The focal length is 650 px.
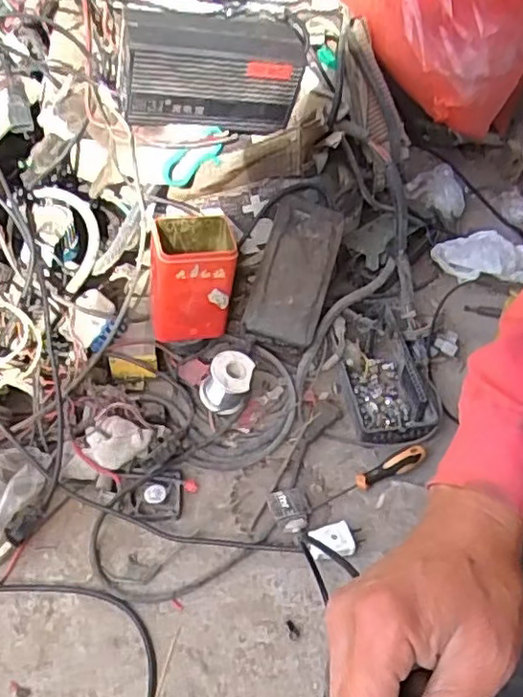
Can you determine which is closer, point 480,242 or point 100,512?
point 100,512

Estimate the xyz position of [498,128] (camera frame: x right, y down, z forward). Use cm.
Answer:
(39.1, -36.2, 106.0)

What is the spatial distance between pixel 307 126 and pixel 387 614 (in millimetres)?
615

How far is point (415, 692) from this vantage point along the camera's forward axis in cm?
29.3

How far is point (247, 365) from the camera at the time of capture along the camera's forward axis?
0.758m

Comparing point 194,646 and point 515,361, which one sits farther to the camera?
point 194,646

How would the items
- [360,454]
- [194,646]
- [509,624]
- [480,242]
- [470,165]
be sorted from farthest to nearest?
1. [470,165]
2. [480,242]
3. [360,454]
4. [194,646]
5. [509,624]

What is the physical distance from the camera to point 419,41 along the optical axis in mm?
798

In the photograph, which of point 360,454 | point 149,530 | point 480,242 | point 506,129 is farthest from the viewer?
point 506,129

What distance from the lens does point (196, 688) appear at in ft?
1.835

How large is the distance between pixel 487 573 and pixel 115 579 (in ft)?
1.380

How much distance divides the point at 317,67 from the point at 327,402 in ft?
1.412

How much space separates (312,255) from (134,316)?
0.777 feet

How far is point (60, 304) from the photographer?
764mm

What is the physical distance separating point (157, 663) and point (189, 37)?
2.015 feet

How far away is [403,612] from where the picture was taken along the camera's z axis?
11.18 inches

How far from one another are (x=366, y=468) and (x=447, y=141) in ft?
2.210

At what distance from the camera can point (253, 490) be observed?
0.705 meters

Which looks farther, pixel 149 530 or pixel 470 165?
pixel 470 165

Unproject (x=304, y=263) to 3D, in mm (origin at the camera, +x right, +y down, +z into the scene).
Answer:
(54, -107, 826)

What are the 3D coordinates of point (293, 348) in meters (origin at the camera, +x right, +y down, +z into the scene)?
(0.041, -0.001, 0.822)

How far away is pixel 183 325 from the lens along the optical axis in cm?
79.1

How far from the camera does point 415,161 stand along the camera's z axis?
1.113 metres
